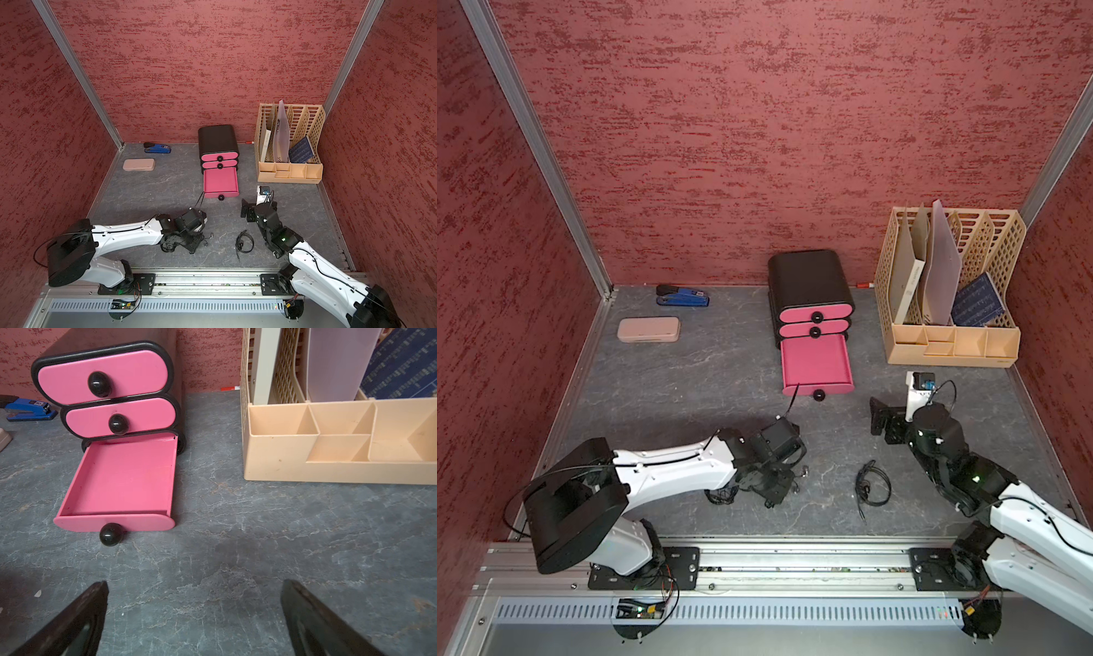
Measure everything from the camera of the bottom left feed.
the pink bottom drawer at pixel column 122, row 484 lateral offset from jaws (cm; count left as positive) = 12.6
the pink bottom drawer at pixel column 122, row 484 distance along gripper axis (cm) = 23.7
